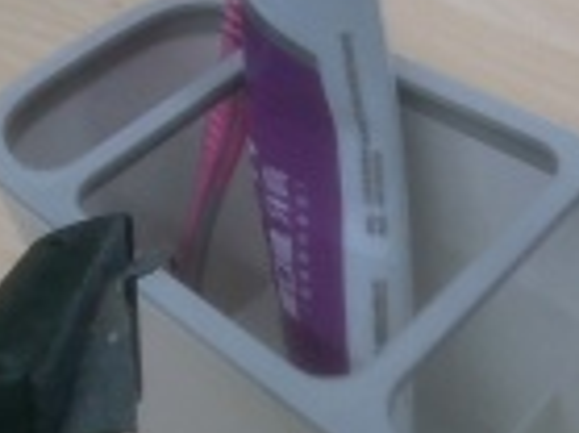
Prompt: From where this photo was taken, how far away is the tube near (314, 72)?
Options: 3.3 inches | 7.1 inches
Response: 7.1 inches

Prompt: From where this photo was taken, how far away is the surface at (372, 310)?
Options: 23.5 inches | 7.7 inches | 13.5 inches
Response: 7.7 inches

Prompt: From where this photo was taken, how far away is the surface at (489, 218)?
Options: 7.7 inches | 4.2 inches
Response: 7.7 inches

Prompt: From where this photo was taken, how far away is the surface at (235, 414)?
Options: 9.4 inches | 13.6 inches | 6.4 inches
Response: 6.4 inches

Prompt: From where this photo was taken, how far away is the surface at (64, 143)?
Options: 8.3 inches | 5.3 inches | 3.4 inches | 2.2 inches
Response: 8.3 inches

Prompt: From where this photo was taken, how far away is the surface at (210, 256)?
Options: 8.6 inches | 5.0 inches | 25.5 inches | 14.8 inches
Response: 8.6 inches

